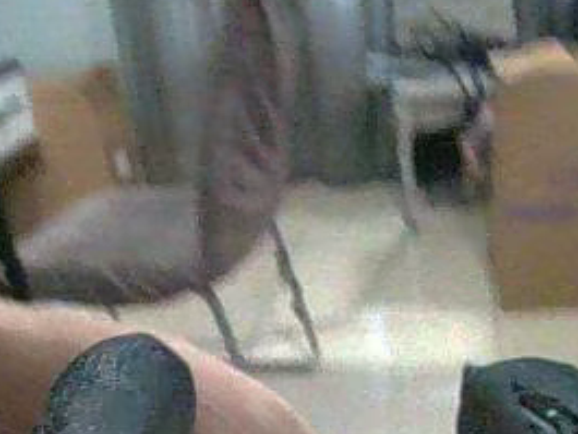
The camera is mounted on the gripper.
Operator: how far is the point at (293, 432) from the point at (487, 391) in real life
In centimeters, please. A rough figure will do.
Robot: 64 cm
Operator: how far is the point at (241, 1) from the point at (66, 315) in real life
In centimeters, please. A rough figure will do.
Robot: 65 cm
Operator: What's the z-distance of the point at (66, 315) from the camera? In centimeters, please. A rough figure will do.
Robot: 73 cm
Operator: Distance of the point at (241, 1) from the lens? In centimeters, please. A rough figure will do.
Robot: 125 cm
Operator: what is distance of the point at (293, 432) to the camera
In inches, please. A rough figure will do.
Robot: 28 in
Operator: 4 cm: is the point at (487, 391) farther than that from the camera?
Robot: yep
